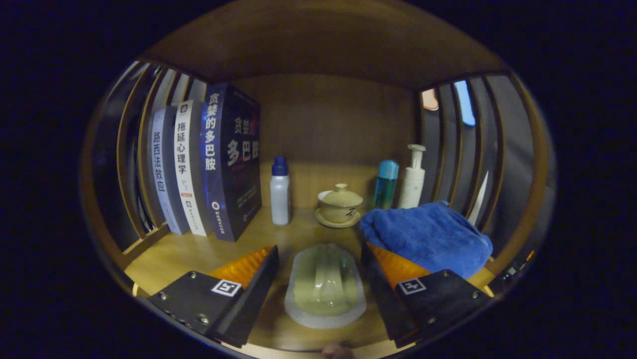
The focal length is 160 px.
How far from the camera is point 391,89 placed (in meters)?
0.307

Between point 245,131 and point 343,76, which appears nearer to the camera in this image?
point 245,131

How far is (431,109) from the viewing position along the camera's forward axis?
0.290m

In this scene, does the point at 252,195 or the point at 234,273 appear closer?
the point at 234,273

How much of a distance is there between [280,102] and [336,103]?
4.69 inches

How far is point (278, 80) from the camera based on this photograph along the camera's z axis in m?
0.277

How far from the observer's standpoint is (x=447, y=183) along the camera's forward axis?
0.869 feet

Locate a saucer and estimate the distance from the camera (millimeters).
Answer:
(340,225), 261 millimeters

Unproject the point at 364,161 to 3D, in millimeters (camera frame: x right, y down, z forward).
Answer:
(98, -64, 354)

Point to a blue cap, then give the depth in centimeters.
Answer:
(280, 166), 24.6 centimeters

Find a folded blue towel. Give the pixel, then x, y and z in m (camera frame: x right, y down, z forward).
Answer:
(428,234), at (0.129, 0.066, 0.158)

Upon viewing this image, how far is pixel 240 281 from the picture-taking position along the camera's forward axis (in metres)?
0.078

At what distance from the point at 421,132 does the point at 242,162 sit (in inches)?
15.78

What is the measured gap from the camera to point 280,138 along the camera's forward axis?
318 mm

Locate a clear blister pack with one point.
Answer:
(326, 286)

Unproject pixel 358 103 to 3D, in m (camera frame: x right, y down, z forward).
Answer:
(0.084, -0.209, 0.314)

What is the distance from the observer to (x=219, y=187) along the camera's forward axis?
17.9 centimetres

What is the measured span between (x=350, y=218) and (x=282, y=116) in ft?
0.869

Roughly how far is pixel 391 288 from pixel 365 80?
0.424 m

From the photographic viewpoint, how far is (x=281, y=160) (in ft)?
0.812

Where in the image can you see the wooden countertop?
[189,252]

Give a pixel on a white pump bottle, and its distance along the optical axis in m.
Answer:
(413,177), 0.294 m

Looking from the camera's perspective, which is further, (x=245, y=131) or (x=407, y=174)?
(x=407, y=174)
